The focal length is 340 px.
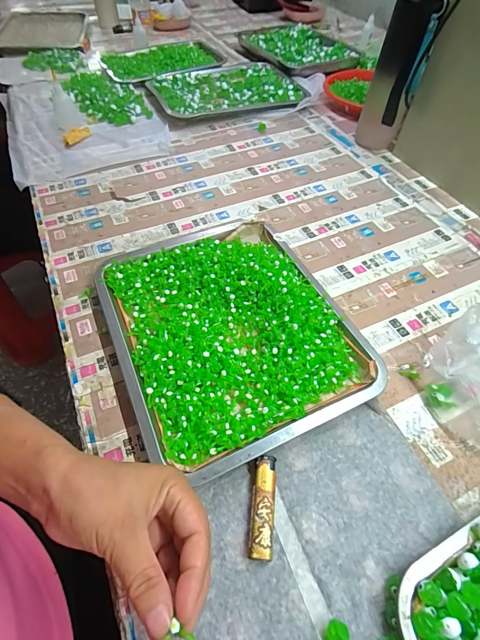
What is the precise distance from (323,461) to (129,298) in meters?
0.292

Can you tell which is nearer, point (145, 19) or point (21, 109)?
point (21, 109)

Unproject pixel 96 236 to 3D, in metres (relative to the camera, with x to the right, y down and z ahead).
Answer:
(-0.220, -0.128, 0.514)

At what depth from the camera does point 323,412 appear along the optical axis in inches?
13.09

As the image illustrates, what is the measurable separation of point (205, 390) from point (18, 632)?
24.2cm

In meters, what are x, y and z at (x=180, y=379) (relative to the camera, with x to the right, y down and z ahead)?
(-0.062, 0.062, 0.354)

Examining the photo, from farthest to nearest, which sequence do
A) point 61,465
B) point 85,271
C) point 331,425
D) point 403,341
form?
point 85,271 > point 403,341 > point 331,425 > point 61,465

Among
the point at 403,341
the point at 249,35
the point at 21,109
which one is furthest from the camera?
the point at 249,35

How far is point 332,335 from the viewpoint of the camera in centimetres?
39.0

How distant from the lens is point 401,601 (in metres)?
0.251

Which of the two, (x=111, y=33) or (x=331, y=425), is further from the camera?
(x=111, y=33)

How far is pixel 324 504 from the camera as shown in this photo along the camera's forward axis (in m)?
0.304

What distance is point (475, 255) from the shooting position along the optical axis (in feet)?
1.652

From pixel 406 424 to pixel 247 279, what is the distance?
24.1 centimetres

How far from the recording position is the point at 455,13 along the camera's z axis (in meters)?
0.475

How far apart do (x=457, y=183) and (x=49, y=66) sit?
1.162 m

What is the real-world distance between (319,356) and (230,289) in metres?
0.139

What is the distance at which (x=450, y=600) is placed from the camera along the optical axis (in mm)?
250

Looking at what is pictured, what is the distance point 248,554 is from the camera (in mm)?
279

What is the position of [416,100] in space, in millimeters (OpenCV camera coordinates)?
(317, -395, 605)

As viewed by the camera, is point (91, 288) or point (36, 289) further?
point (36, 289)

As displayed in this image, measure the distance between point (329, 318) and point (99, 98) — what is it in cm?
80.5

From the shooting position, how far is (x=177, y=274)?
44.3cm
